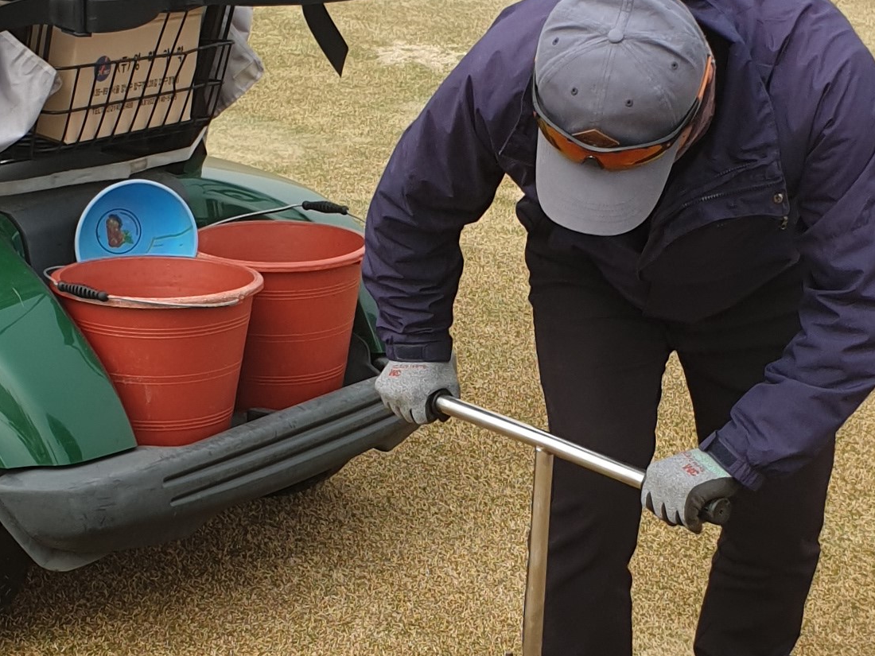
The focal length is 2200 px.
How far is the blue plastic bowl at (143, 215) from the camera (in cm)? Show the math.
Edges: (75, 230), (196, 224)
Real span ≈ 23.7 cm
Apparent span = √((196 − 75)² + (230 − 224)²) = 121 px
Depth = focal length × real span / apparent span = 2200 × 23.7 / 121 = 430.9 cm
